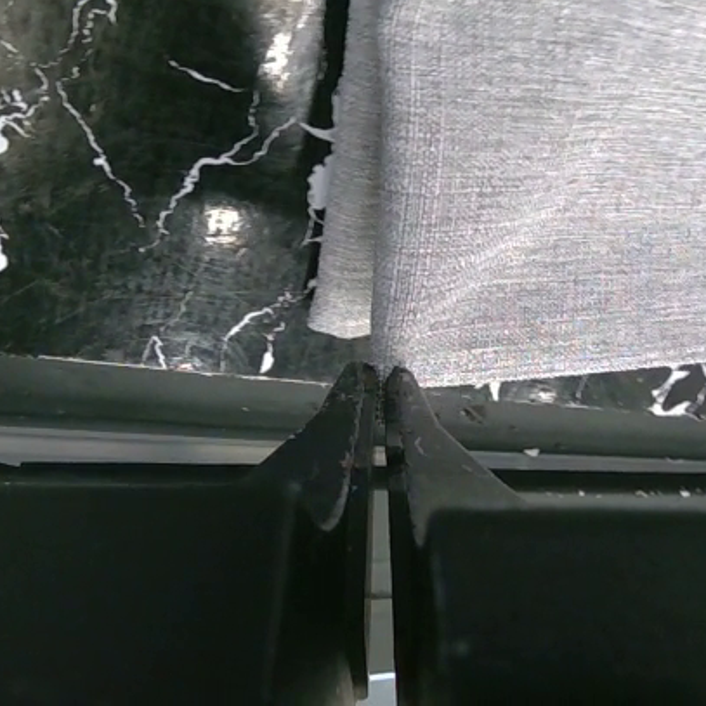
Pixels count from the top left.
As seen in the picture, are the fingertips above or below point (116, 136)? below
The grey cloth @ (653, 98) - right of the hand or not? yes
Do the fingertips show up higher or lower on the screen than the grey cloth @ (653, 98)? lower
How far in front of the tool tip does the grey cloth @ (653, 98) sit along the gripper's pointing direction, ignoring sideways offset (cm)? 7.2 centimeters
